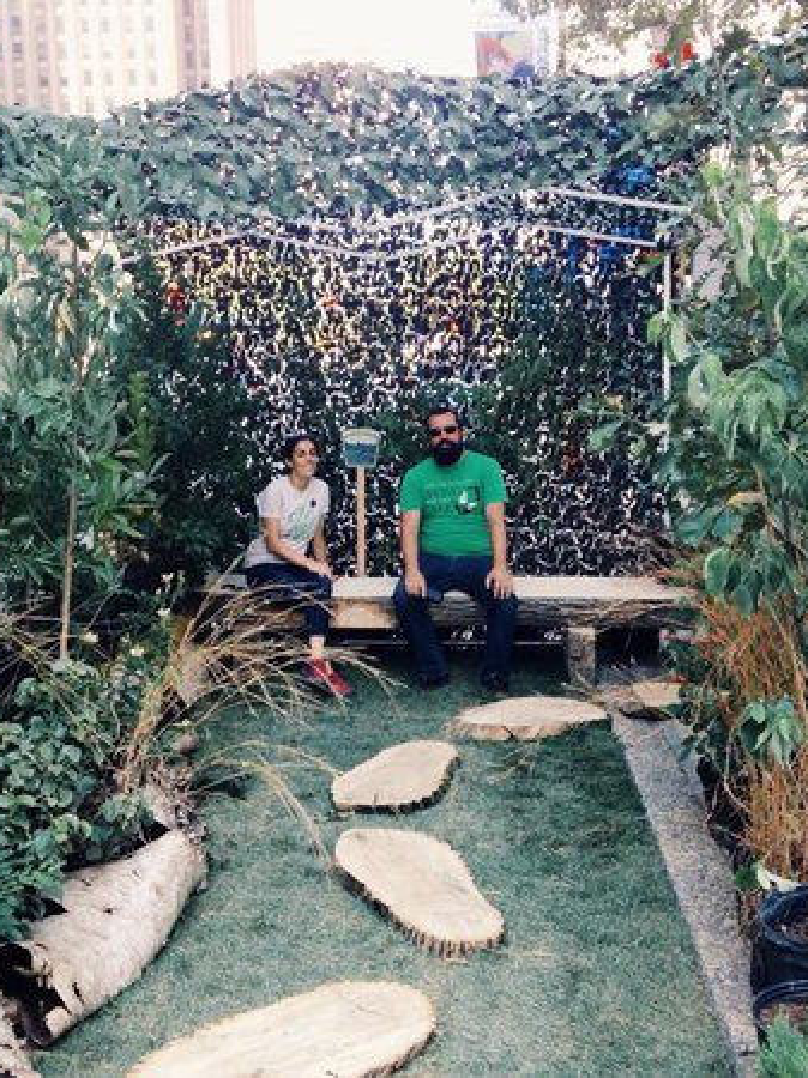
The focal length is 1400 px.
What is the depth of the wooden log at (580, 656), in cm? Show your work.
Endpoints: (581, 625), (579, 686)
True size ≈ 29.5 cm
Apparent size = √((581 − 579)² + (686 − 625)²) = 61 px
Distance from the camera = focal length × true size ÷ apparent size = 1400 × 29.5 ÷ 61 = 677.0 cm
